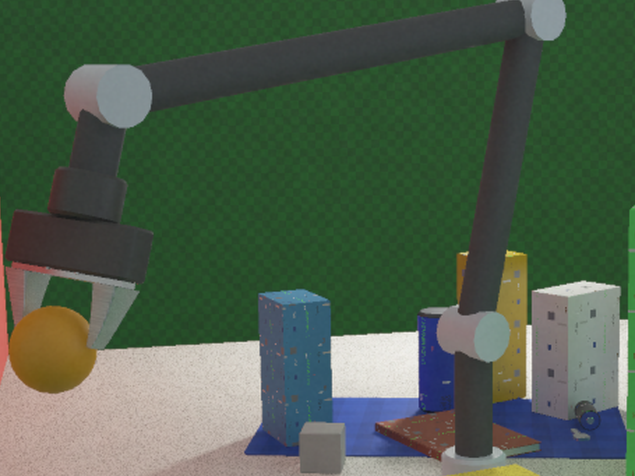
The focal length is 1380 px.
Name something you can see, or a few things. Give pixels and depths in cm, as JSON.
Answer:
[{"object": "can", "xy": [434, 365], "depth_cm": 179.5}]

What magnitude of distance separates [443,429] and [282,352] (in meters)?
0.223

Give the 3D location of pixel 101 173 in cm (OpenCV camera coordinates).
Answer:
(-18.4, -5.5, 118.1)

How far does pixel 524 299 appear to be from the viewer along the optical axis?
1860 millimetres

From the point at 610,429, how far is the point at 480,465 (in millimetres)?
296

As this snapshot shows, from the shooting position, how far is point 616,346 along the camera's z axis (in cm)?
180.6

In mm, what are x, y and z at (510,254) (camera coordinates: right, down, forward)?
(259, 22, 1853)

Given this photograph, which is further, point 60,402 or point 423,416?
point 60,402

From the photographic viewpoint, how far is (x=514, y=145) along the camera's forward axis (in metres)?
1.487

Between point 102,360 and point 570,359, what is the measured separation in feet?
2.599

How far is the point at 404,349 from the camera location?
2.209 meters

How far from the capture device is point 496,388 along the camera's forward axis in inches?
72.92

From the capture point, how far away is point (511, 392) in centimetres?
186.6

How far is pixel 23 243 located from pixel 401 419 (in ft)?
2.242

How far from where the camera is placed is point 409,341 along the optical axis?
227.1 cm

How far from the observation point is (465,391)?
1.494m
